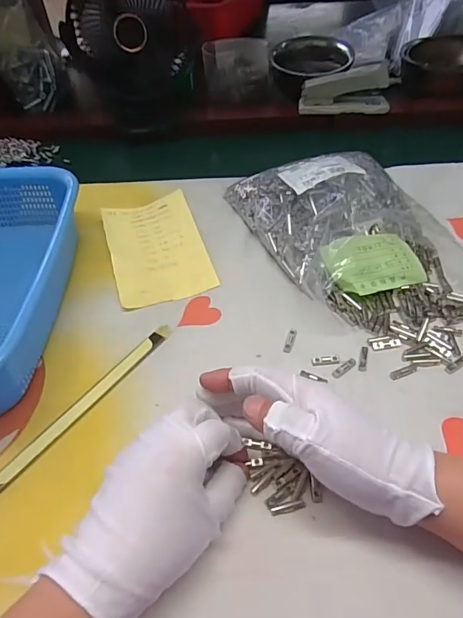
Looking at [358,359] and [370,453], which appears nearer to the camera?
[370,453]

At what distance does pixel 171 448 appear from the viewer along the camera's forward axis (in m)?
0.256

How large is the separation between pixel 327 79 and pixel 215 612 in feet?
2.040

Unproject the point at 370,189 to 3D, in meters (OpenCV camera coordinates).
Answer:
(0.153, -0.132, 0.472)

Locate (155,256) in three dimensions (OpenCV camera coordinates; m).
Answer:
(-0.082, -0.057, 0.461)

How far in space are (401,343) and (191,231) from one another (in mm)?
250

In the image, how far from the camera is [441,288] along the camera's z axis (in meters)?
0.407

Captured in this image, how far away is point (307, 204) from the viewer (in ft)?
1.475

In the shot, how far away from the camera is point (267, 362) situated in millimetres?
368

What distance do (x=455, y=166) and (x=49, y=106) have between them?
2.049ft

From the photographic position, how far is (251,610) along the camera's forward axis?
25.3 cm

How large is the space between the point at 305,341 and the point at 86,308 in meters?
0.212

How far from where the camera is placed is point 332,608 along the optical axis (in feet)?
0.826

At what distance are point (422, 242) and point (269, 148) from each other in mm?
490

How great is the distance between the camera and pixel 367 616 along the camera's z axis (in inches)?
9.86

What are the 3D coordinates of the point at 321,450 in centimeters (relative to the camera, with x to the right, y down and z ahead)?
(5.0, 7.9, 23.8)

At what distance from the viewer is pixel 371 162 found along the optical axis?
0.494 metres

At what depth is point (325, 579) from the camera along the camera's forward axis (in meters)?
0.260

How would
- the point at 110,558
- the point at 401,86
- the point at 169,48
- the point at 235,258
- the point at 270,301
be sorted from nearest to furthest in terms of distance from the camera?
1. the point at 110,558
2. the point at 270,301
3. the point at 235,258
4. the point at 169,48
5. the point at 401,86

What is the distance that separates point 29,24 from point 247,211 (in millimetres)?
519

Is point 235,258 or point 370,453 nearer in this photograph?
point 370,453

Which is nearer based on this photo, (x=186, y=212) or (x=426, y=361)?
(x=426, y=361)

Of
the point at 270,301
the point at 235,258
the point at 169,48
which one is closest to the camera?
the point at 270,301
